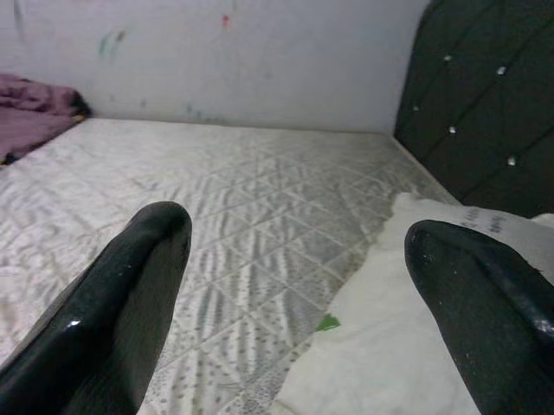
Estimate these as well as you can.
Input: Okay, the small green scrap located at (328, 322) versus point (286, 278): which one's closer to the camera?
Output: Should be the small green scrap located at (328, 322).
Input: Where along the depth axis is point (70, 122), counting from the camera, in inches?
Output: Its depth is about 50.0 in.
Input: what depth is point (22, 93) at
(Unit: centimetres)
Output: The depth is 127.8 cm.
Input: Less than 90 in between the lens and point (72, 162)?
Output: Yes
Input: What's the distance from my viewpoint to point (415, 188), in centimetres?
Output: 104.4 cm, roughly.
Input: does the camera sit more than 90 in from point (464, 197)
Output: No
